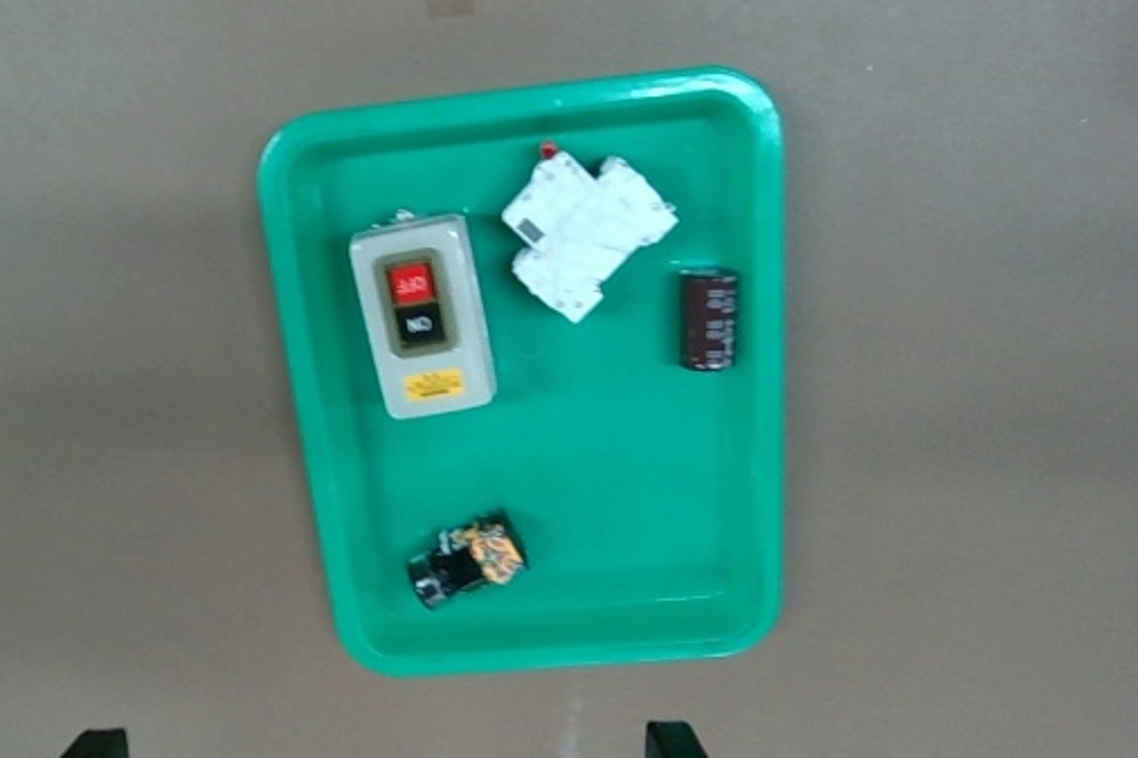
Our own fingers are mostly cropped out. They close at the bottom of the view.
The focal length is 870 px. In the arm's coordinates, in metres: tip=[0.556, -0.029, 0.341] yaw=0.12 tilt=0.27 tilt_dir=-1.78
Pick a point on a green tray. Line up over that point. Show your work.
Green tray: pixel (633, 464)
Spot straight below the gripper: (478, 335)
Error right in the picture ≈ 0.087 m
Error up in the picture ≈ -0.088 m
Picture right, in the arm's axes = (cos(yaw), sin(yaw)) = (cos(0.12), sin(0.12)) = (0.993, 0.120)
Picture up, in the arm's axes = (-sin(yaw), cos(yaw)) = (-0.120, 0.993)
Move = error right · picture right + error up · picture up = 0.087 · (0.993, 0.120) + (-0.088) · (-0.120, 0.993) = (0.097, -0.077) m
Target = tip + move = (0.556, -0.029) + (0.097, -0.077) = (0.653, -0.106) m
Distance to move = √(0.097² + (-0.077)²) = 0.124 m
Already lined up (within 0.02 m)? 0.124 ≥ 0.02, so no
